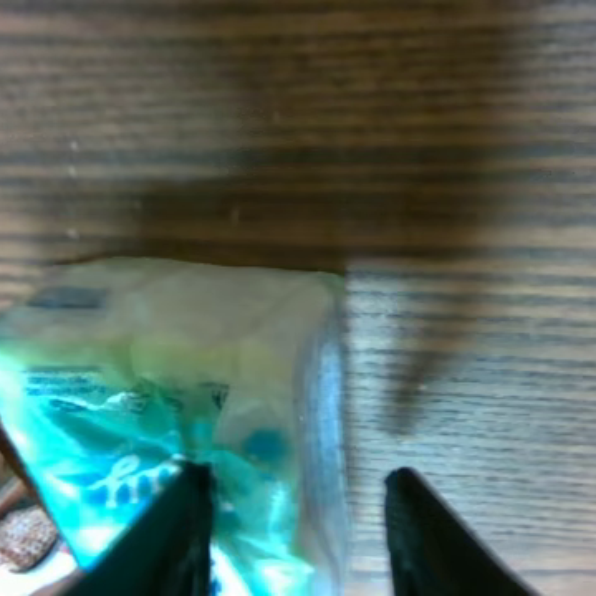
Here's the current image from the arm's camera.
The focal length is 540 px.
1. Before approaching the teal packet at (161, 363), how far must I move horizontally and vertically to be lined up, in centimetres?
Left 2.1 cm / up 3.2 cm
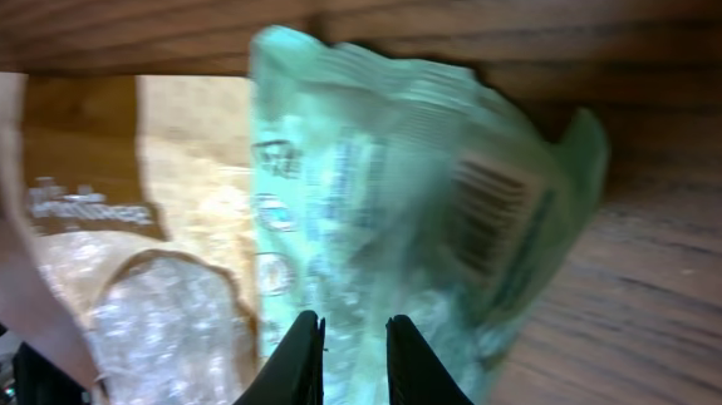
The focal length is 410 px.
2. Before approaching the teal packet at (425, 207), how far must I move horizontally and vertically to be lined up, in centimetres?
Right 1.3 cm / up 2.8 cm
